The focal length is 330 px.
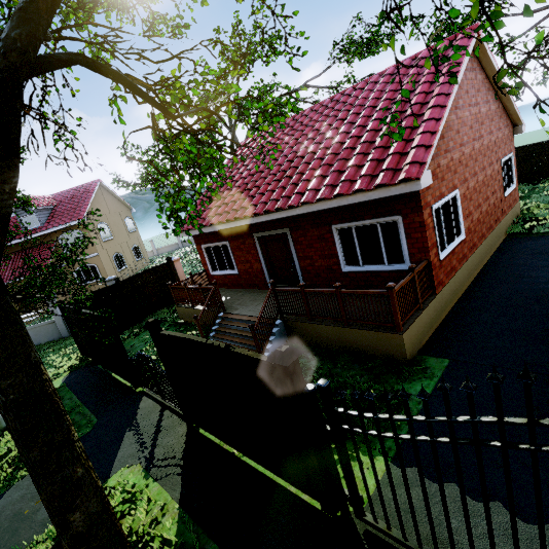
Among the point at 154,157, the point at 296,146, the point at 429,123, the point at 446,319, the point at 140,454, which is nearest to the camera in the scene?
the point at 140,454

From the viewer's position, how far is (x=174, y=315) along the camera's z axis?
49.7 feet

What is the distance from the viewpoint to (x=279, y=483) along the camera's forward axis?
5.37 meters

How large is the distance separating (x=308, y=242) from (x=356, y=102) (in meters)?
5.05

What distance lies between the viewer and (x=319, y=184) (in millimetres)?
9290

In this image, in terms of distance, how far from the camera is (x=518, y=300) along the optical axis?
337 inches

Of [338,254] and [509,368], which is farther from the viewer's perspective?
[338,254]

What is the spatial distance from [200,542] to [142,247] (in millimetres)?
35121

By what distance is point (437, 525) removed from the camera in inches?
166

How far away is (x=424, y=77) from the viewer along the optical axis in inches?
371

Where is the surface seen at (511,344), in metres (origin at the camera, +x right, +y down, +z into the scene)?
(4.80, 1.44, 7.01)

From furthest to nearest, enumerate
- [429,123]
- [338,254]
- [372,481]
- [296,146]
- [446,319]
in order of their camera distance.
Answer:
[296,146] > [338,254] > [446,319] > [429,123] > [372,481]

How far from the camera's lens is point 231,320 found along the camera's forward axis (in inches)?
434

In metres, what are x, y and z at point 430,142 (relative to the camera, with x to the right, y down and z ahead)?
(3.40, -2.91, 7.52)

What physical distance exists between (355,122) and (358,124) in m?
0.59

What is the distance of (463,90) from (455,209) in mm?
3515

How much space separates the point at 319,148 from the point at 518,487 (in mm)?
9561

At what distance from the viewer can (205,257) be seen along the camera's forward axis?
1477 centimetres

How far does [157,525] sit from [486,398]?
5.90m

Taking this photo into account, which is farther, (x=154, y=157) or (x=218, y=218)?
(x=154, y=157)

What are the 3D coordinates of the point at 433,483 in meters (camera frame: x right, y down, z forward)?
(2.20, 2.92, 4.70)

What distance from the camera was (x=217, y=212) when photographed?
1252 cm

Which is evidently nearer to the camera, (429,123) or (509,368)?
(509,368)
